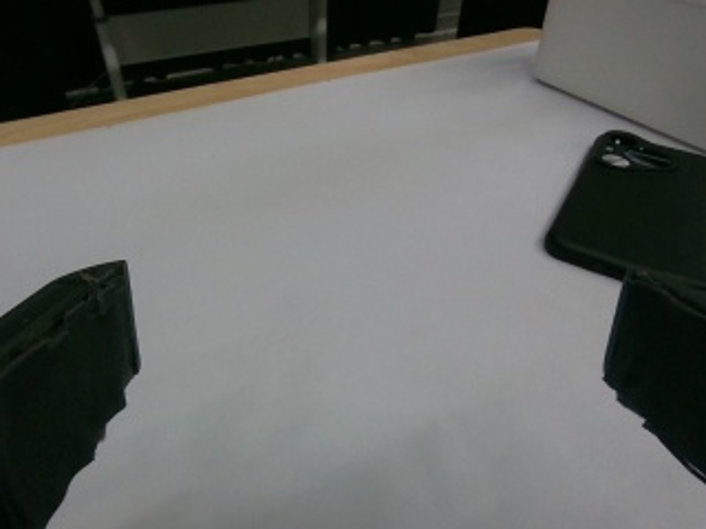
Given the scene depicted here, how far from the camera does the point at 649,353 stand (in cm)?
8.3

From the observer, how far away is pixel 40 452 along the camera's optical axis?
6.2 centimetres

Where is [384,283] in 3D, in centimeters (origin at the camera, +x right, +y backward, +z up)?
(1.6, -24.4, -1.0)

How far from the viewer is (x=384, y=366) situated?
0.20 metres

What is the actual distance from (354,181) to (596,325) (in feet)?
0.54

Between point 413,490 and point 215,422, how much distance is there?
7.7 centimetres

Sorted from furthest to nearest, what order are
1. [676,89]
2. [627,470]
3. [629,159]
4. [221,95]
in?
[221,95], [676,89], [629,159], [627,470]

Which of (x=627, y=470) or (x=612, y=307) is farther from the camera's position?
(x=612, y=307)

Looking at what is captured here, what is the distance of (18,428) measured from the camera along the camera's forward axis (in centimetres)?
5.8

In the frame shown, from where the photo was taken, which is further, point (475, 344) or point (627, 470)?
point (475, 344)

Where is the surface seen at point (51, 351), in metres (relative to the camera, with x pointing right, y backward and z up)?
(-0.042, -0.064, -0.012)

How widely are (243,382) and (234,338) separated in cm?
2.5

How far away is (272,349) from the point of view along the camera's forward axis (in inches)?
8.18

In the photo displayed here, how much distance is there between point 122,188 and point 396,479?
24.2 centimetres

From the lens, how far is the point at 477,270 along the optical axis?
0.839ft

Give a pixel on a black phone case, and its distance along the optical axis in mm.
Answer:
(636, 203), 293 mm

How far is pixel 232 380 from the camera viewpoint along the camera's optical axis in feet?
0.64

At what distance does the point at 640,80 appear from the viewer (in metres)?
0.38
